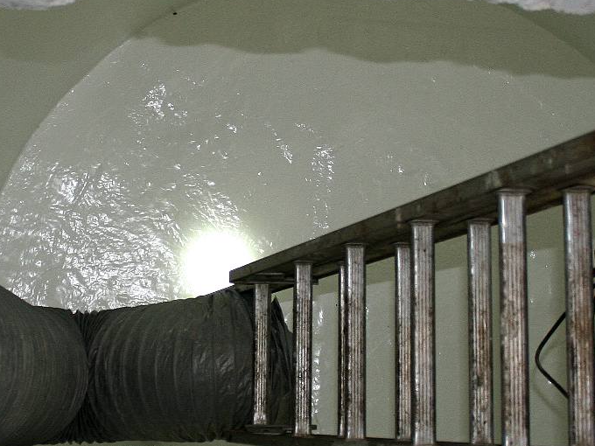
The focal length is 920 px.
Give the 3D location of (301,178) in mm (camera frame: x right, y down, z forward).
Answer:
(8, -121, 2523)

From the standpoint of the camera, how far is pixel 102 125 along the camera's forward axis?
2508 mm

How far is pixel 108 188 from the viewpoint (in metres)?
2.51

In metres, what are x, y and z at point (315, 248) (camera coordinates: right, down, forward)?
(0.03, 0.04, 1.54)

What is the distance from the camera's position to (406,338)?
136cm

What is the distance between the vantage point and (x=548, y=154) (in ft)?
3.54

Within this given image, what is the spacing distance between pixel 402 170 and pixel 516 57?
43 centimetres

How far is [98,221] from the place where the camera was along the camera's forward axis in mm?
2502

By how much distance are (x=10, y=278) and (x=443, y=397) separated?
1187 millimetres

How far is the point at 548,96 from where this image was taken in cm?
256

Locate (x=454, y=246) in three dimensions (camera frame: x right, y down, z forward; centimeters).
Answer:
(41, 6, 244)

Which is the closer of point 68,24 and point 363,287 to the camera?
point 363,287

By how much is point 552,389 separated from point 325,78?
40.6 inches

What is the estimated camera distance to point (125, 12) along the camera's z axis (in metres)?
2.36

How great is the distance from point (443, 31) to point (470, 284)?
144 centimetres

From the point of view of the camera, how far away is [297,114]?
2555 millimetres

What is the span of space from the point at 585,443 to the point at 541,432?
4.63 ft

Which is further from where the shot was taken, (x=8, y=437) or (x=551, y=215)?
(x=551, y=215)

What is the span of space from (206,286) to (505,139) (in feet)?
2.96

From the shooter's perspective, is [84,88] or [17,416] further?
[84,88]

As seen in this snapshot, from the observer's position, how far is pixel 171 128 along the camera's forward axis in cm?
254
